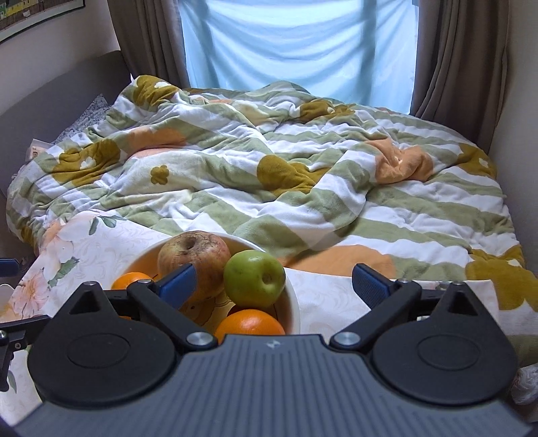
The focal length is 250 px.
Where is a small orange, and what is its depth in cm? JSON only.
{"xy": [253, 322], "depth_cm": 16.0}
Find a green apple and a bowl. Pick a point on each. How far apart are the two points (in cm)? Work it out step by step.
Green apple: pixel (255, 276), depth ≈ 19.0 cm
Bowl: pixel (208, 313), depth ≈ 22.6 cm
Gap across the image ≈ 7.1 cm
Depth gap = 22.6 - 19.0 = 3.6 cm
Straight-line distance = √(gap across the image² + depth gap²) = √(7.1² + 3.6²) = 8.0 cm
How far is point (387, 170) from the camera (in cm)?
63.1
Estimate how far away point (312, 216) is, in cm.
47.6
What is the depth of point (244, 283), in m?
0.190
